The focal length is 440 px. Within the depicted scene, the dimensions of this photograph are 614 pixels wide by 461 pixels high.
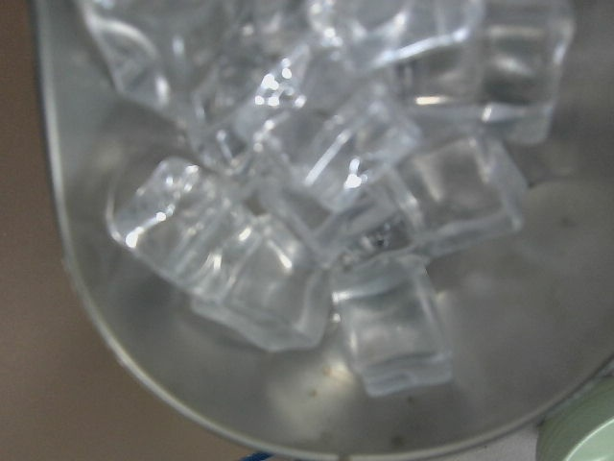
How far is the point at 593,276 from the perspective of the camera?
14.8cm

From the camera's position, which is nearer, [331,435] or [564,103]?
[331,435]

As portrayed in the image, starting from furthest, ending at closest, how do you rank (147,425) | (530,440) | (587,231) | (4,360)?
(530,440)
(147,425)
(4,360)
(587,231)

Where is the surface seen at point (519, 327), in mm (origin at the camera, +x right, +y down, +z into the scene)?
(72, 34, 151)

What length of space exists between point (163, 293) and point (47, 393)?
222 mm

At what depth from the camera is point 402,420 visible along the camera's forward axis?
0.14 meters

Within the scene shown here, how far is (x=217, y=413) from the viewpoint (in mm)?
131

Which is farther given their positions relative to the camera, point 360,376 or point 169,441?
point 169,441

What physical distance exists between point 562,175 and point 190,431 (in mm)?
298

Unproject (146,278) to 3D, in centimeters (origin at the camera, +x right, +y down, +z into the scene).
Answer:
(-5.7, 1.7, 15.5)

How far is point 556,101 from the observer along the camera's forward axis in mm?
168

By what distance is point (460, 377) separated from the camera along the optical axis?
145mm

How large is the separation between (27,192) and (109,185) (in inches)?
5.21

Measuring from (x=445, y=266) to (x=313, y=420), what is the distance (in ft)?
0.25

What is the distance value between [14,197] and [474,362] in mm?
261

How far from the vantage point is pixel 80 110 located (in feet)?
0.52

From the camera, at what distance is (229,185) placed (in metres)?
0.17

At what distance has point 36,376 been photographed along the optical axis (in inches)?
11.92

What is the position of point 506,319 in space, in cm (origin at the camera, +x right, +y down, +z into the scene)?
(6.9, 3.1, 15.4)

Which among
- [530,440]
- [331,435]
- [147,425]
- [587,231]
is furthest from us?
[530,440]

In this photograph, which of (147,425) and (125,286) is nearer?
(125,286)

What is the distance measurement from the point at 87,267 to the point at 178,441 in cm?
24.0

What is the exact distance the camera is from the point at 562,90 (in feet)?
0.54
